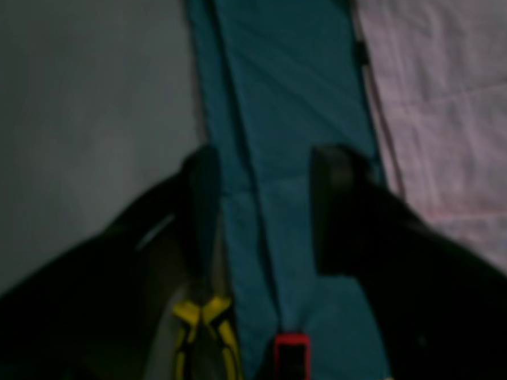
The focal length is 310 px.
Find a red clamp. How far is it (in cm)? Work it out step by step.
Pixel: (290, 342)
Opposite edges: (274, 364), (309, 364)
Apparent size = 309 - 274 = 35 px
Actual size ~ 2.8 cm
Distance from the camera = focal length * actual size / apparent size = 310 * 2.8 / 35 = 24.8 cm
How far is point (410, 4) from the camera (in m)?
0.257
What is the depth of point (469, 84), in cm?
25.7
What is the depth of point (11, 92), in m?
0.258
